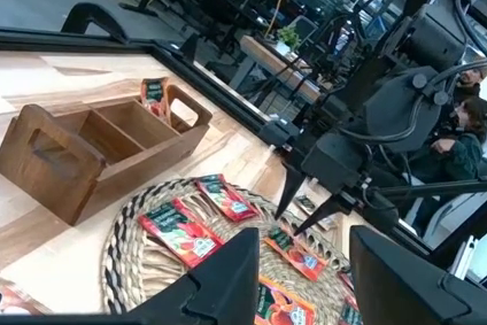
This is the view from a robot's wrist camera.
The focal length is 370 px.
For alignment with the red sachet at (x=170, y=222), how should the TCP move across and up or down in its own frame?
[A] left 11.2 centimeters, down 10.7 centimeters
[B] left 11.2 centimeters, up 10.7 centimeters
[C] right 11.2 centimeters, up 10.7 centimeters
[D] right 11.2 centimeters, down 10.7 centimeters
[A]
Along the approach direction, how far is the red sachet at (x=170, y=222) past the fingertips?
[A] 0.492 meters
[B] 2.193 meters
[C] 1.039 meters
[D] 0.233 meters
[D]
